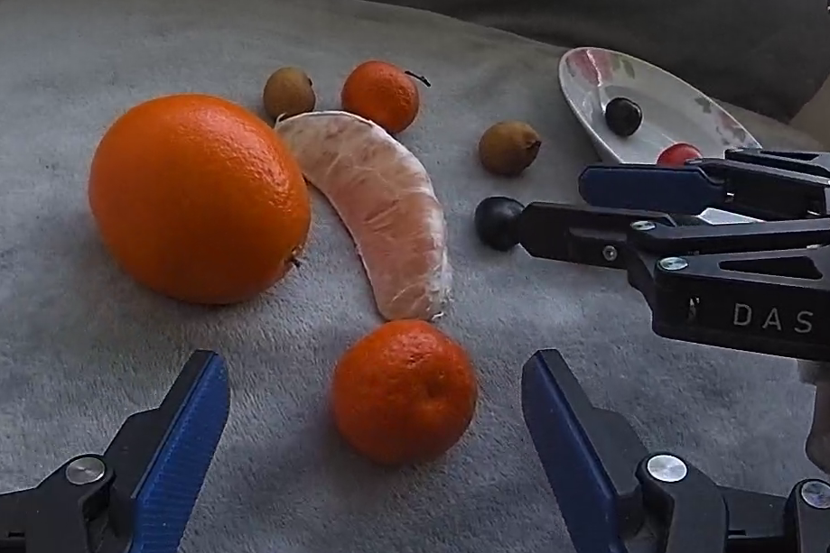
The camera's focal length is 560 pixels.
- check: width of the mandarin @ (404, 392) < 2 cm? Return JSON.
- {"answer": false}
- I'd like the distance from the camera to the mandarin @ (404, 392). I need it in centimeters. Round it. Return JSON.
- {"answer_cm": 14}
